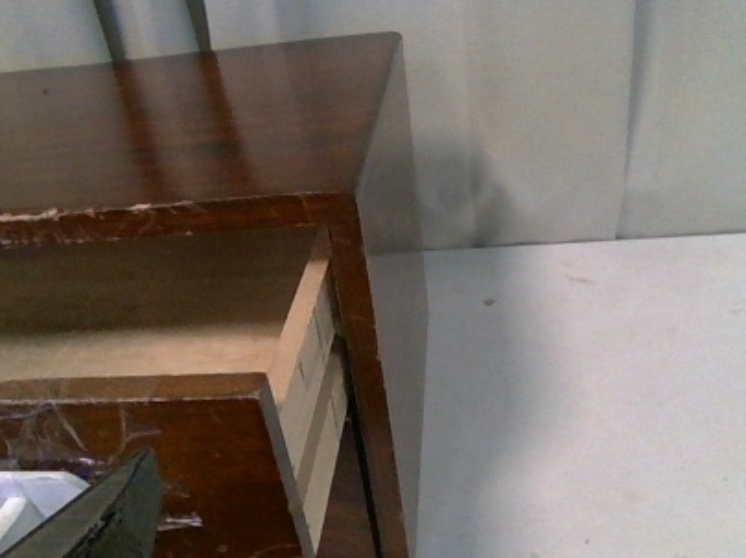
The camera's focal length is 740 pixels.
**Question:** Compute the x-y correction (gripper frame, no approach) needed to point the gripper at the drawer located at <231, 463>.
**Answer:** left by 5.1 cm / down by 6.9 cm

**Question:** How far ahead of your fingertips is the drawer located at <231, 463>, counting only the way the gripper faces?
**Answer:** 7.7 cm

